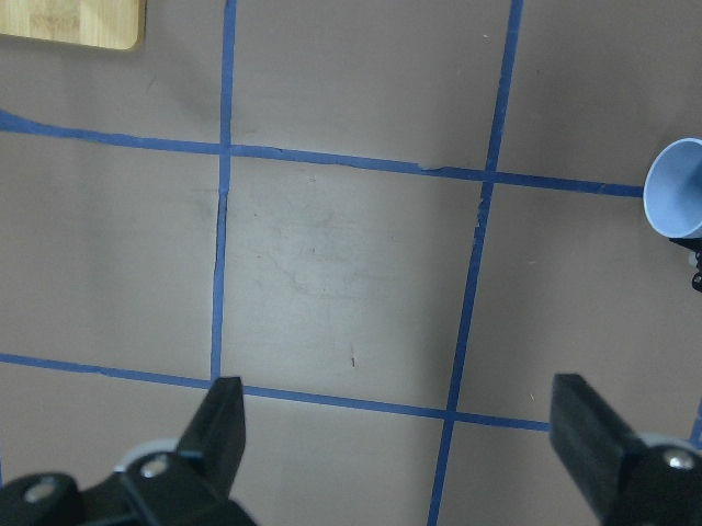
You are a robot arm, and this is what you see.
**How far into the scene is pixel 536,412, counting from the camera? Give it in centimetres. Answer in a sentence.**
The range from the camera to pixel 536,412 is 50.6 cm.

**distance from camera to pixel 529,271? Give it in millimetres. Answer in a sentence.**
In this image, the depth of pixel 529,271 is roughly 475 mm.

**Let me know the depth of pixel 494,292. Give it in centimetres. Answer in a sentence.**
Pixel 494,292 lies at roughly 48.2 cm from the camera.

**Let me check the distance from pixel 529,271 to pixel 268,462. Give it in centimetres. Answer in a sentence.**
Measured point to point, pixel 529,271 and pixel 268,462 are 33.0 cm apart.

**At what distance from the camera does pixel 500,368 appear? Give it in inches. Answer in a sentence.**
From where the picture was taken, pixel 500,368 is about 19.6 in away.

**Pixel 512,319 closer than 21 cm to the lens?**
No.

